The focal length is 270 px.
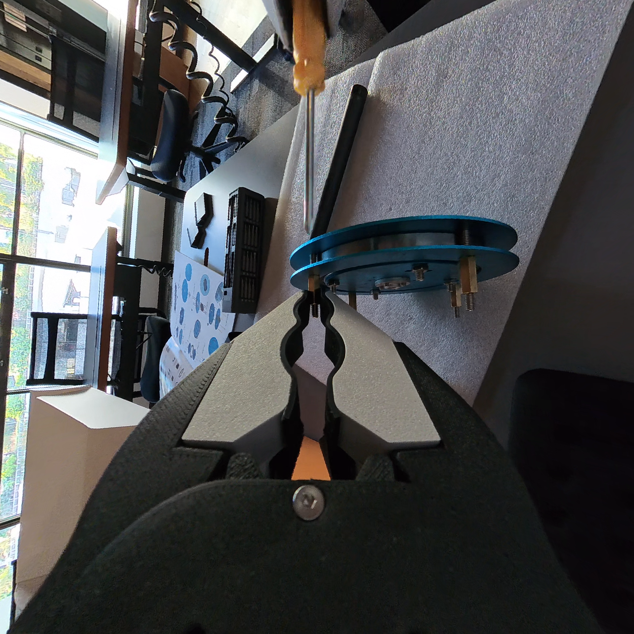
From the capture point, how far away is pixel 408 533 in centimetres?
4.6

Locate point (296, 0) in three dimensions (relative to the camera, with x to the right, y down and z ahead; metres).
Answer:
(-0.010, -0.151, 0.127)

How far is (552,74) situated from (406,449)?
22.9cm

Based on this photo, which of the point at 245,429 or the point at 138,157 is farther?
the point at 138,157

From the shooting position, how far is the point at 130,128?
44.11 inches

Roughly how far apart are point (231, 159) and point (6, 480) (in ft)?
12.480

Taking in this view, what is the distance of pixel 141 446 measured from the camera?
2.51 inches

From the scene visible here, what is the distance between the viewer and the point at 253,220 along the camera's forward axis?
36.8 cm

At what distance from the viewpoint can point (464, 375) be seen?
0.183 meters

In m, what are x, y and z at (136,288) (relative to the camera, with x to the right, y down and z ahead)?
(-0.836, -0.134, 1.230)

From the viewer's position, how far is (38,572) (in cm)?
45.3

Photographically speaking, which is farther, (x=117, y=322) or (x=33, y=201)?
(x=33, y=201)

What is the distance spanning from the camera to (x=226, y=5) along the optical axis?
7.277ft

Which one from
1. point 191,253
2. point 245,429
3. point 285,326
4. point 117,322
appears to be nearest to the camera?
point 245,429

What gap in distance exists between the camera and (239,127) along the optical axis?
1.956 metres

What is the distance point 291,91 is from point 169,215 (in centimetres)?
215.5

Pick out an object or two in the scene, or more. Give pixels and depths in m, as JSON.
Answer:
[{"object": "brass standoff", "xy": [314, 287], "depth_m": 0.133}, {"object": "black rod", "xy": [339, 158], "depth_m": 0.258}, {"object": "blue disc assembly", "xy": [405, 254], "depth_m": 0.104}]

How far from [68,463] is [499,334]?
0.681 m
